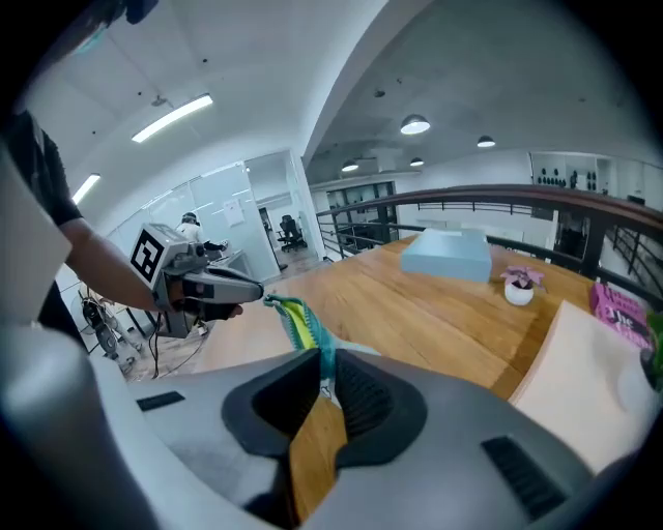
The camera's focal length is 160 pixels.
distance from camera to the light blue box: 37 cm
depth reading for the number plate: number plate not found
the surface at [427, 271] camera distance: 40 cm
